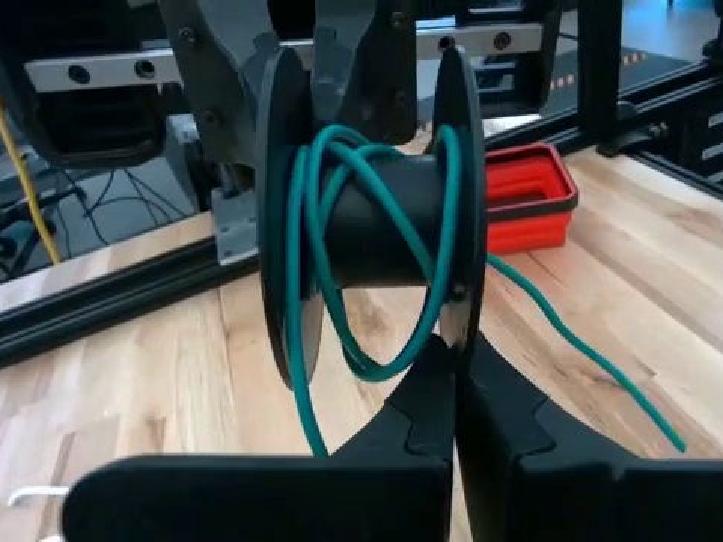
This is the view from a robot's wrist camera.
At what distance from the camera does the surface at (675, 356) appear?
approximately 12 inches
The surface at (675, 250) and the surface at (464, 116): which is further from the camera?
the surface at (675, 250)
How far is the surface at (107, 268) from me, looking through this camera?
approximately 23 inches
Which sits further from the lens, the surface at (716, 351) or the surface at (48, 247)?
the surface at (48, 247)
